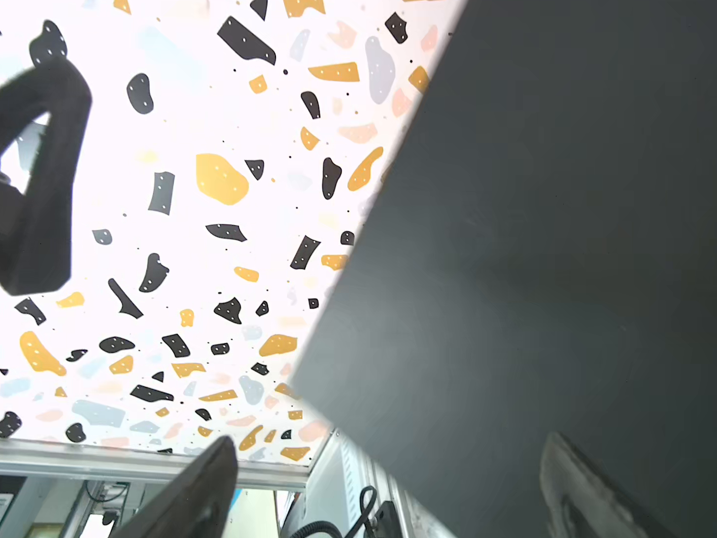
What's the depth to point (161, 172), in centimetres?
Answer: I'd say 42.0 cm.
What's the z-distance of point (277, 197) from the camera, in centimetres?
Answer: Roughly 44.6 cm.
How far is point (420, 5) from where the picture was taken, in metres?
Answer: The depth is 0.360 m.
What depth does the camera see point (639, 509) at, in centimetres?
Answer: It's roughly 6.2 cm from the lens.
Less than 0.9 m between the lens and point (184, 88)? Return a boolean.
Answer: true
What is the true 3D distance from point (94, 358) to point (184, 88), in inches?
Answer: Around 15.2 in, point to point.
